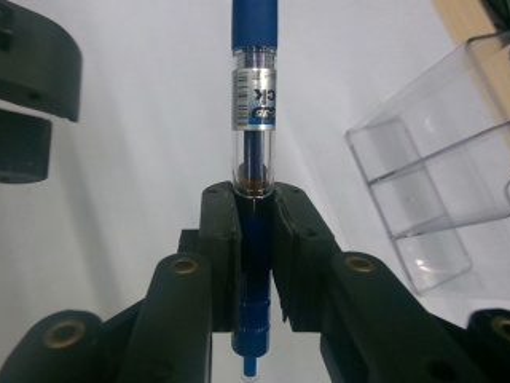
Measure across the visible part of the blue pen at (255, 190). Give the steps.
True span: about 1.0 cm
Edges: (235, 190), (271, 190)
Span in pixels = 271 - 235 = 36 px
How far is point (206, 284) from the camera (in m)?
0.063
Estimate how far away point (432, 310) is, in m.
0.235
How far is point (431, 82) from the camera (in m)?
0.181
